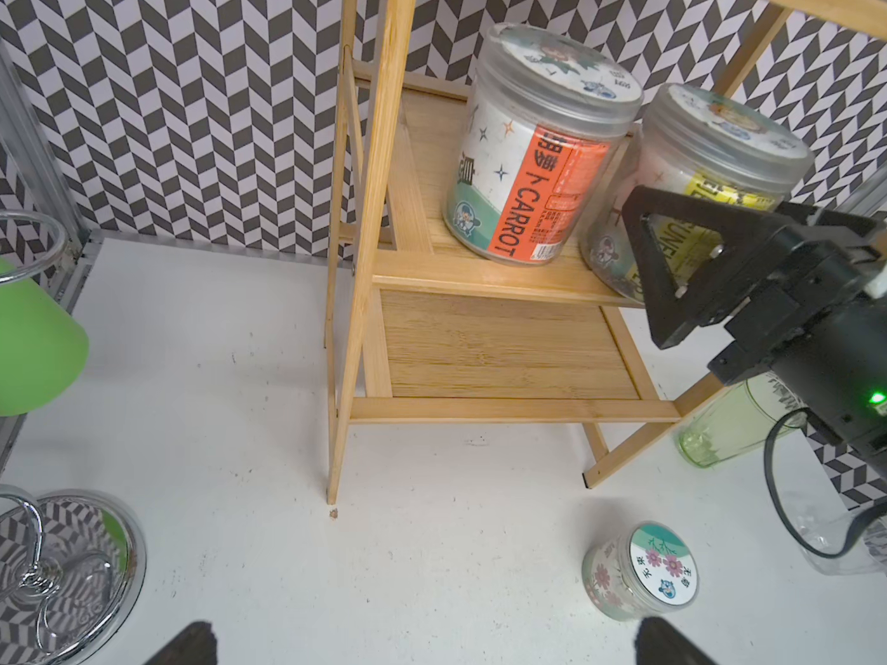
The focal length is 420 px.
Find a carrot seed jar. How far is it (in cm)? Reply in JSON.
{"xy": [556, 101], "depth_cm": 19.1}
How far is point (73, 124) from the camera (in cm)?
50.1
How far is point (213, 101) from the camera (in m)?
0.488
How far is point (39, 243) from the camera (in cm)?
54.8
